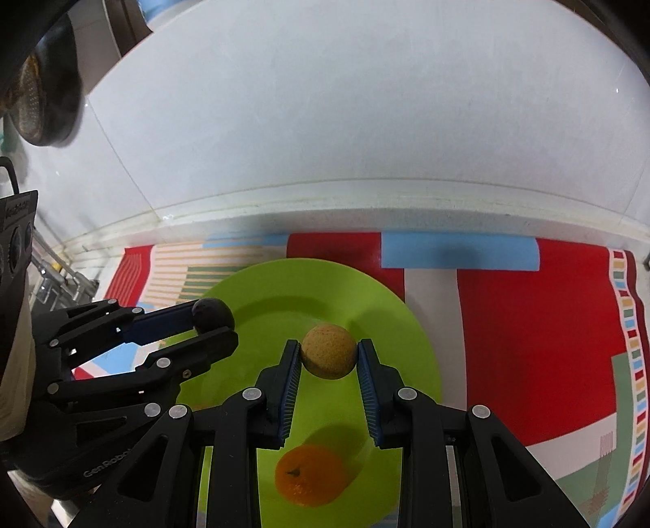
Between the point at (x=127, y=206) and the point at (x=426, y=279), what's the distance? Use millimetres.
They're about 374 millimetres apart.
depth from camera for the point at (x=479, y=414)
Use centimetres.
The depth is 6.1 centimetres.
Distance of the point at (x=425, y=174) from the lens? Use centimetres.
I'd estimate 17.9 centimetres.
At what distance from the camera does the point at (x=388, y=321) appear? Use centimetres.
16.6 centimetres, roughly.
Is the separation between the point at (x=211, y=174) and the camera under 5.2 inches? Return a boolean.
False
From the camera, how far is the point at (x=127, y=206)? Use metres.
About 0.250 metres from the camera.
